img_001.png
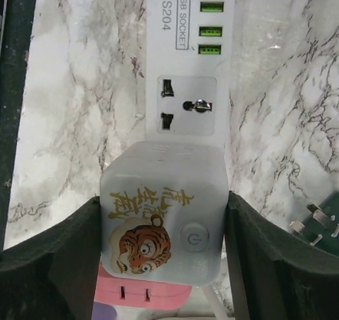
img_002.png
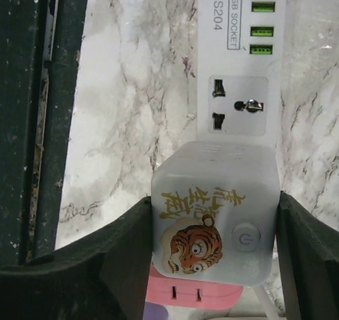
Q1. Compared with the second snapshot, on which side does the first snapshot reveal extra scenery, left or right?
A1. right

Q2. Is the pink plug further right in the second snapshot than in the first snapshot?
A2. yes

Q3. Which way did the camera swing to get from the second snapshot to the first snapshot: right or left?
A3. right

